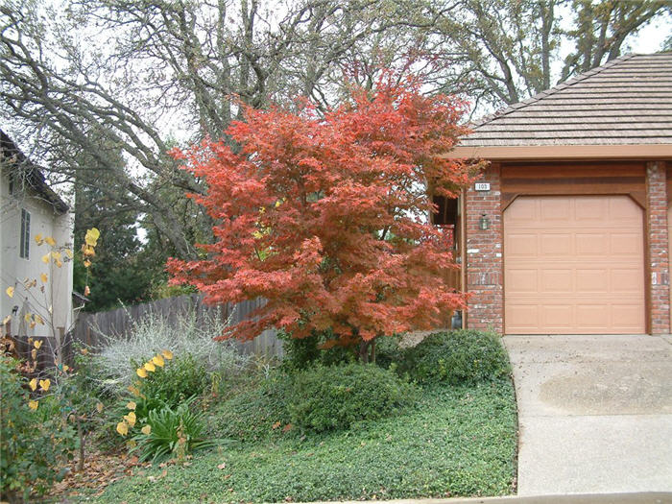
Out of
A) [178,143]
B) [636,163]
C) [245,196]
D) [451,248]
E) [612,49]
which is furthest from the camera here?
[612,49]

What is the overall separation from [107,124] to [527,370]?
1223cm

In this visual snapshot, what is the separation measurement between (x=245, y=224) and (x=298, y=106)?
6746mm

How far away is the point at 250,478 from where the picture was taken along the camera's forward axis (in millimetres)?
5746

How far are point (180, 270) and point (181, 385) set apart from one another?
1.80m

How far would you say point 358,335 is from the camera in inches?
312

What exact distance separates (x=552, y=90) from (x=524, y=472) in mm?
8536

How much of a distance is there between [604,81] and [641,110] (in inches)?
54.6

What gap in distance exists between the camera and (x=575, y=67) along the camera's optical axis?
23078mm

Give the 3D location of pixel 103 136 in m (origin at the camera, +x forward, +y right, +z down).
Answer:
(15.34, -5.82, -2.88)

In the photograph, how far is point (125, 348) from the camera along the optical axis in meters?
9.25

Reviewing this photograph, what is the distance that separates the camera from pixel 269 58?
13992 mm

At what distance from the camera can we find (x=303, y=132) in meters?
7.02

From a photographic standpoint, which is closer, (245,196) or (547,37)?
(245,196)

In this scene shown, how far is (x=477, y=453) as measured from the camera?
5723 millimetres

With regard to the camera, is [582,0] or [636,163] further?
[582,0]

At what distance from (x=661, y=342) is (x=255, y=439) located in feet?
21.7

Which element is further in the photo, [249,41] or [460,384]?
[249,41]

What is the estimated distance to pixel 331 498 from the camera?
208 inches

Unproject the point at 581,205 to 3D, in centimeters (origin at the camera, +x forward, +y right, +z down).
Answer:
(1059, 423, -80)

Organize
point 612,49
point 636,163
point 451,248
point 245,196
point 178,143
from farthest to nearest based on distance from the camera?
point 612,49
point 178,143
point 636,163
point 451,248
point 245,196

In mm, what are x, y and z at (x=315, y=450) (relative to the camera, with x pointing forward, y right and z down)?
(6262, -211, 2028)

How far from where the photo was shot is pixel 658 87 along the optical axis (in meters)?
11.8
